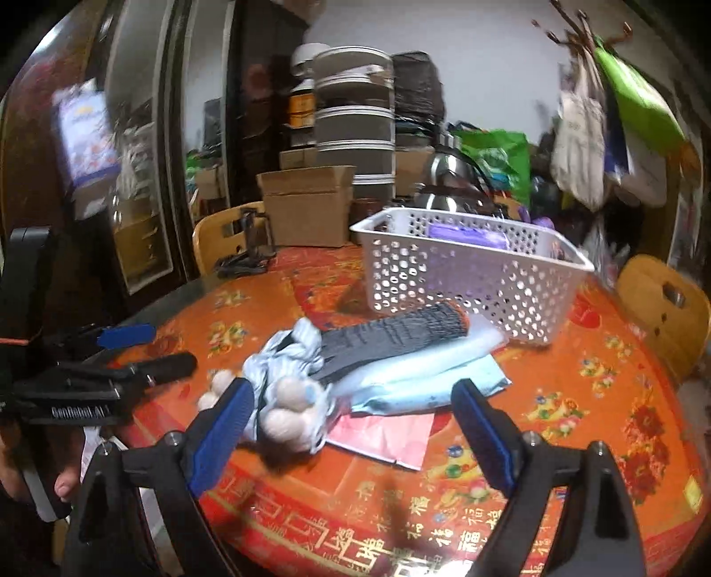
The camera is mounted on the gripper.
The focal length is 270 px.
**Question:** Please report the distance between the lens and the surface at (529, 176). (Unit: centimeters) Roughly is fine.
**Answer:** approx. 97 cm

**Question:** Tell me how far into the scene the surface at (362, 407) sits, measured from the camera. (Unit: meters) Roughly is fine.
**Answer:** approx. 0.21 m

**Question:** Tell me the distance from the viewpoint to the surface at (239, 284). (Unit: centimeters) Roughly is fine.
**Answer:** approx. 50 cm

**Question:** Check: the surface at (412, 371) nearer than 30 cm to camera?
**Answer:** yes

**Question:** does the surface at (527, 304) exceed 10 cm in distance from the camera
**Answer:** yes

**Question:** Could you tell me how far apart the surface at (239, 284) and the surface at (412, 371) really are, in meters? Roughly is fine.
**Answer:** approx. 0.40 m

